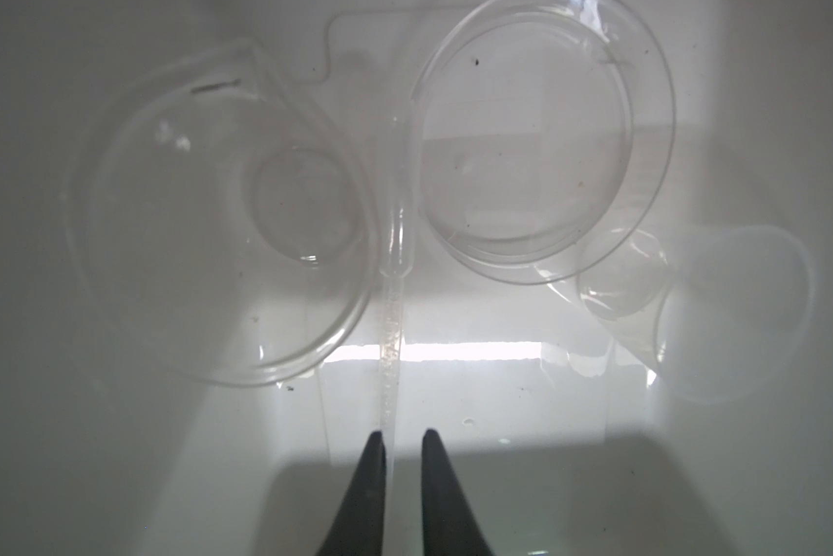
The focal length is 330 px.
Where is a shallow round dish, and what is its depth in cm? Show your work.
Pixel: (543, 88)
Edge pixels: (412, 124), (671, 140)
Size in pixels = sqrt((671 - 412)^2 + (140 - 124)^2) = 259 px
Physical size: about 10.3 cm
Distance = focal length * physical size / size in pixels = 330 * 10.3 / 259 = 13.1 cm
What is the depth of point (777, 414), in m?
0.112
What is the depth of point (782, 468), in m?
0.112
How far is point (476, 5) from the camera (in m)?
0.117
